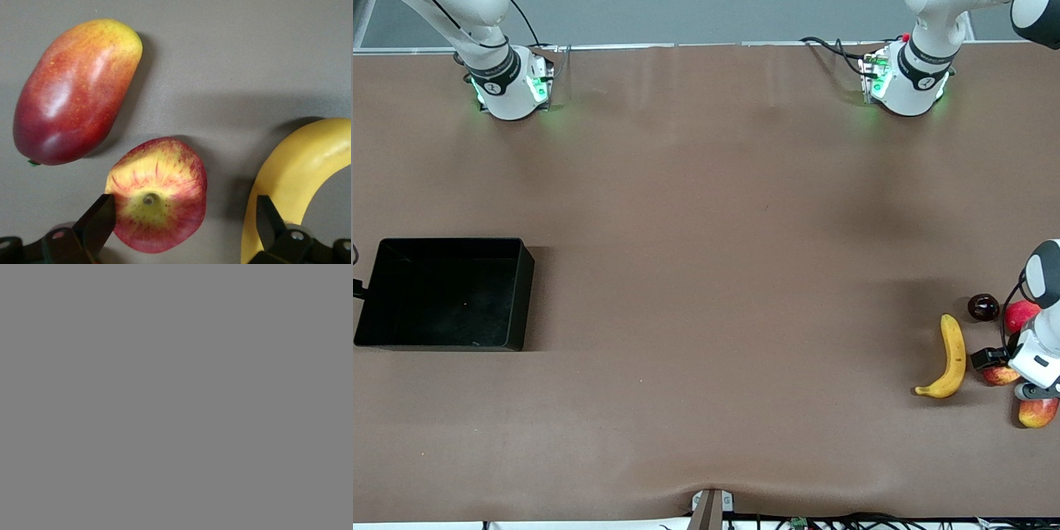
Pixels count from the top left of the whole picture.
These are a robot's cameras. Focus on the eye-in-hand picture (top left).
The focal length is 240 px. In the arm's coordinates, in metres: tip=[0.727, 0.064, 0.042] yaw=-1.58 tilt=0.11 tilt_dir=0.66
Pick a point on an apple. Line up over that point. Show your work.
Apple: pixel (158, 194)
Spot straight below the gripper: (185, 208)
Gap right in the picture ≈ -0.014 m
Gap up in the picture ≈ 0.016 m
Picture right, in the arm's axes = (cos(yaw), sin(yaw)) = (cos(-1.58), sin(-1.58)) = (-0.009, -1.000)
Picture up, in the arm's axes = (-sin(yaw), cos(yaw)) = (1.000, -0.009)
Move = gap right × picture right + gap up × picture up = -0.014 × (-0.009, -1.000) + 0.016 × (1.000, -0.009) = (0.016, 0.014) m
New position = tip + move = (0.727, 0.064) + (0.016, 0.014) = (0.743, 0.078) m
Distance to move = √(0.016² + 0.014²) = 0.021 m
Lined up already (within 0.02 m)? 0.021 ≥ 0.02, so no
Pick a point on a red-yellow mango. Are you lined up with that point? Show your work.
Red-yellow mango: pixel (74, 89)
Spot straight below the gripper: (185, 208)
Gap right in the picture ≈ -0.070 m
Gap up in the picture ≈ 0.081 m
Picture right, in the arm's axes = (cos(yaw), sin(yaw)) = (cos(-1.58), sin(-1.58)) = (-0.009, -1.000)
Picture up, in the arm's axes = (-sin(yaw), cos(yaw)) = (1.000, -0.009)
Move = gap right × picture right + gap up × picture up = -0.070 × (-0.009, -1.000) + 0.081 × (1.000, -0.009) = (0.082, 0.069) m
New position = tip + move = (0.727, 0.064) + (0.082, 0.069) = (0.809, 0.133) m
Distance to move = √(0.082² + 0.069²) = 0.107 m
Lined up (within 0.02 m)? 0.107 ≥ 0.02, so no
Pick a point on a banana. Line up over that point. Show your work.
Banana: pixel (304, 177)
Spot straight below the gripper: (185, 208)
Gap right in the picture ≈ 0.082 m
Gap up in the picture ≈ 0.020 m
Picture right, in the arm's axes = (cos(yaw), sin(yaw)) = (cos(-1.58), sin(-1.58)) = (-0.009, -1.000)
Picture up, in the arm's axes = (-sin(yaw), cos(yaw)) = (1.000, -0.009)
Move = gap right × picture right + gap up × picture up = 0.082 × (-0.009, -1.000) + 0.020 × (1.000, -0.009) = (0.019, -0.082) m
New position = tip + move = (0.727, 0.064) + (0.019, -0.082) = (0.746, -0.018) m
Distance to move = √(0.019² + (-0.082)²) = 0.084 m
Lined up already (within 0.02 m)? 0.084 ≥ 0.02, so no
